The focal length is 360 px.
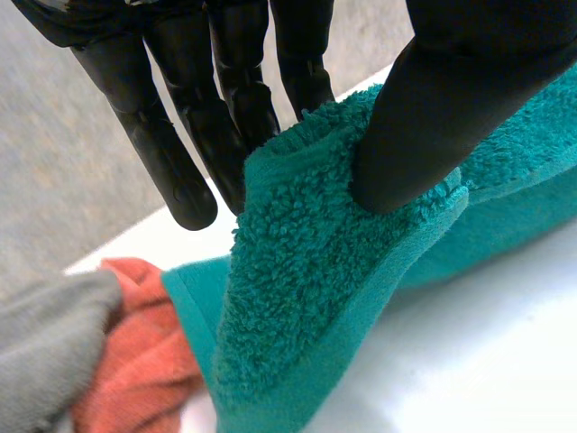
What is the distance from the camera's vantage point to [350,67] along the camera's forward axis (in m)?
0.831

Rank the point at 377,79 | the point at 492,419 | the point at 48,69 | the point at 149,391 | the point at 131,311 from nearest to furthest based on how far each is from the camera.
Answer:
the point at 492,419, the point at 149,391, the point at 131,311, the point at 48,69, the point at 377,79

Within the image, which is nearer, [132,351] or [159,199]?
[132,351]

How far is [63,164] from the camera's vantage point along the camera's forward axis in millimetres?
583

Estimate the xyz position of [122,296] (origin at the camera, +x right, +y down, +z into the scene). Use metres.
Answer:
(-0.159, 0.073, 0.336)

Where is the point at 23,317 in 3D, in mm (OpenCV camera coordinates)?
(-218, 81, 288)

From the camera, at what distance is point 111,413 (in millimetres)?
221

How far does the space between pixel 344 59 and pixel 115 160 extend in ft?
1.792

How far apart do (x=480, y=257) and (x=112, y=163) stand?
23.24 inches

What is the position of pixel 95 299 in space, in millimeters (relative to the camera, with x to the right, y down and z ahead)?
(-167, 69, 303)

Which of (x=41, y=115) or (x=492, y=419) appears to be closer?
(x=492, y=419)

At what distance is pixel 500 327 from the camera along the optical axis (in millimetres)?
233

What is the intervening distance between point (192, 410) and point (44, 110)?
528 mm

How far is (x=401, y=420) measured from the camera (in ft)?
0.690

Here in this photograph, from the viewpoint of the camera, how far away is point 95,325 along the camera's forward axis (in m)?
0.269

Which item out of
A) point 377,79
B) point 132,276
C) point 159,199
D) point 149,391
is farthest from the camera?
point 377,79

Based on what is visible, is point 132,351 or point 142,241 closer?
point 132,351

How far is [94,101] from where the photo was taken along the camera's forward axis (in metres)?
0.583

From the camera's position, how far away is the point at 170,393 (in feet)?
0.827

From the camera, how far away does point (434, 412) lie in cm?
20.7

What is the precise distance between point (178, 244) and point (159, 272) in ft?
0.300

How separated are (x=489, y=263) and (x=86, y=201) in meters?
0.618

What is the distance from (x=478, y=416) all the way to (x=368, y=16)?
0.858 metres
